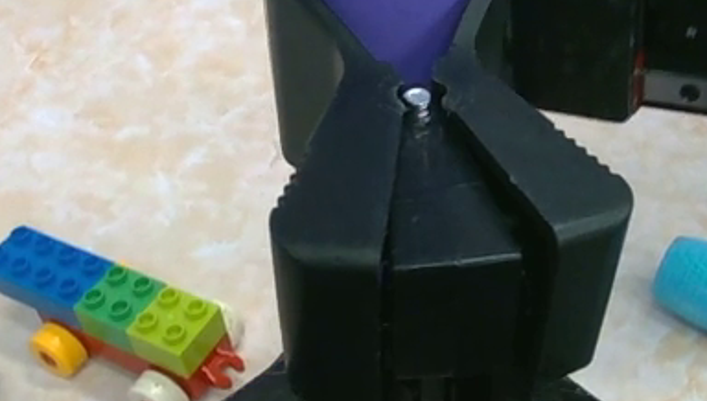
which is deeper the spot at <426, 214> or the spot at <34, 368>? The spot at <34, 368>.
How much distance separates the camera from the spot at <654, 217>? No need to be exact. ~0.47 m.
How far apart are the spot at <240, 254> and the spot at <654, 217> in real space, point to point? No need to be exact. ~0.25 m.
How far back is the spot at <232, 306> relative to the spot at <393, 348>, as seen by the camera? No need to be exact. ~0.35 m.
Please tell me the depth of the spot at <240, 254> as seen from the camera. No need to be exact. ~0.47 m.
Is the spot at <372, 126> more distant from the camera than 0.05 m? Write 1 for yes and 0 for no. 1
